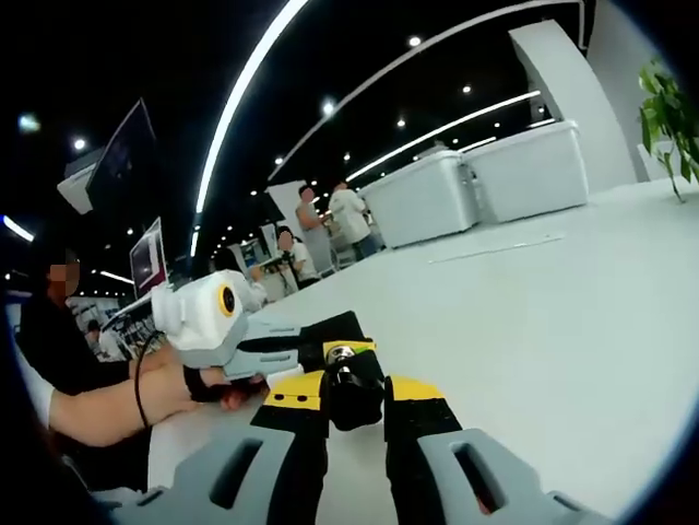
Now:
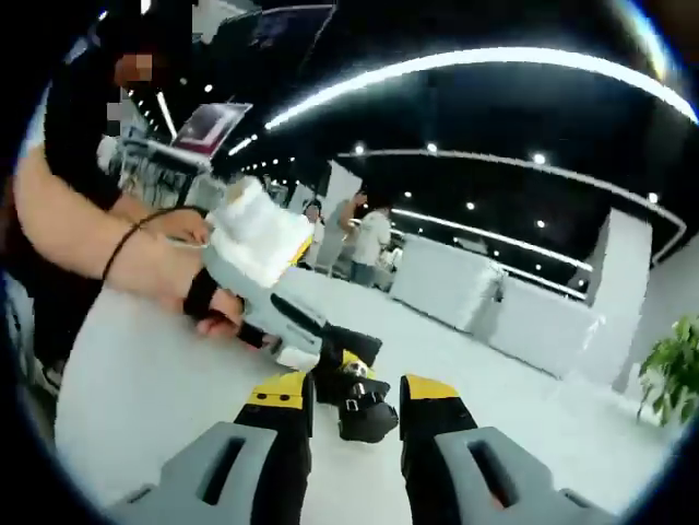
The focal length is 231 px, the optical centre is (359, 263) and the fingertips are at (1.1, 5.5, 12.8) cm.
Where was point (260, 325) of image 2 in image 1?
[242, 374]
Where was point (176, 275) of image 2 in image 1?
[175, 384]
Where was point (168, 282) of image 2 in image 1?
[176, 392]
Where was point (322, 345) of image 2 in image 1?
[299, 353]
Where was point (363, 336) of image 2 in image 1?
[334, 319]
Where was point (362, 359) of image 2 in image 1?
[345, 338]
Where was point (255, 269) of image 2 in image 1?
[201, 341]
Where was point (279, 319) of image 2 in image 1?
[252, 359]
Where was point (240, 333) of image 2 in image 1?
[241, 389]
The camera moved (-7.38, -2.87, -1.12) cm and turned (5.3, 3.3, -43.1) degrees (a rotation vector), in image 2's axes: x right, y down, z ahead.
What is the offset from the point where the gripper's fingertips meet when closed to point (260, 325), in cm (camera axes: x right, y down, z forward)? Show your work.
In image 1: (242, 374)
Lens distortion: too large to triangulate
Depth by eye ~ 15.3 cm
Right of the camera ~ -7.2 cm
Down from the camera ~ 4.5 cm
From the fingertips = (right, down, depth) - fingertips = (-7.2, 4.5, 15.3) - (1.1, 5.5, 12.8) = (-8.3, -1.0, 2.5) cm
If I closed now, would that point be between the fingertips? no
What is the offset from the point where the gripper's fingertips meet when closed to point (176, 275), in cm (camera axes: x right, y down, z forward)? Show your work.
In image 1: (175, 384)
Lens distortion: too large to triangulate
Depth by eye ~ 14.3 cm
Right of the camera ~ -14.7 cm
Down from the camera ~ 0.9 cm
From the fingertips = (right, down, depth) - fingertips = (-14.7, 0.9, 14.3) - (1.1, 5.5, 12.8) = (-15.8, -4.6, 1.5) cm
If I closed now, would that point be between the fingertips? no
